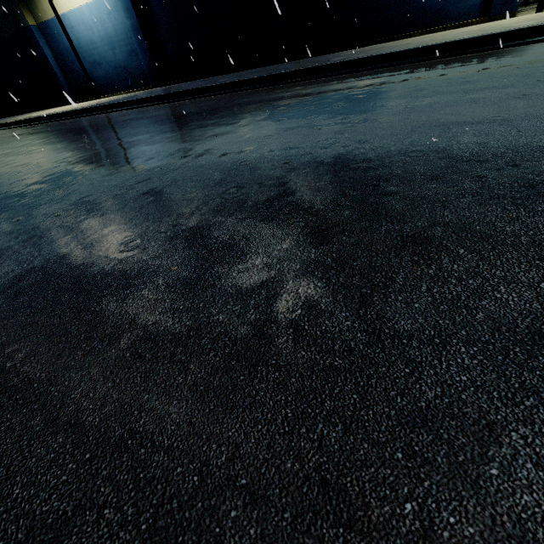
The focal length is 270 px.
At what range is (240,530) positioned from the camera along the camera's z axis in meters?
0.69

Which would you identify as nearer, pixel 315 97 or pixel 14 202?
pixel 14 202

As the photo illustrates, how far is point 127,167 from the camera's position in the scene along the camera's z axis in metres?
3.79

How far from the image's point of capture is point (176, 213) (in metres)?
2.28

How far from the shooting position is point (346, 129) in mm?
3326

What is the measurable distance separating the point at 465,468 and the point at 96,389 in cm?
126

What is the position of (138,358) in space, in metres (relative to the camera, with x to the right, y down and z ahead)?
(-0.57, 0.37, 1.17)

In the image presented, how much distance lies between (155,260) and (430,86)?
5163mm

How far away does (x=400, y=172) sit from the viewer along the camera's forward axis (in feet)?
7.02

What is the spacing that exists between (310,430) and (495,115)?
358cm

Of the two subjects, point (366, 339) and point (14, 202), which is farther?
point (14, 202)

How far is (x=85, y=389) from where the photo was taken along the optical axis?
1097mm

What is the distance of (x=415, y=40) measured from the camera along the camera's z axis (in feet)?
30.3

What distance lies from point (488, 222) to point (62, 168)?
224 inches

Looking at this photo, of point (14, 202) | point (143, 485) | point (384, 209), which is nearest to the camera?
point (143, 485)

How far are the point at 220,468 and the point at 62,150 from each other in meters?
7.44

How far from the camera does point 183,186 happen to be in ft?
9.08

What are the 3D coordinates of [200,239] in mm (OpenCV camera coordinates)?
(-495, -226, 1875)

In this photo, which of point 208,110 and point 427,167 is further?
point 208,110

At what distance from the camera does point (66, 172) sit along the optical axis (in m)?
4.17

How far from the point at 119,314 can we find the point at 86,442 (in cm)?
63

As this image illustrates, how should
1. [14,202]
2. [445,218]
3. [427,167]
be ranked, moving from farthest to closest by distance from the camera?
1. [14,202]
2. [427,167]
3. [445,218]

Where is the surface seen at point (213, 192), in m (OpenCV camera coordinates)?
(-0.53, -0.73, 2.50)
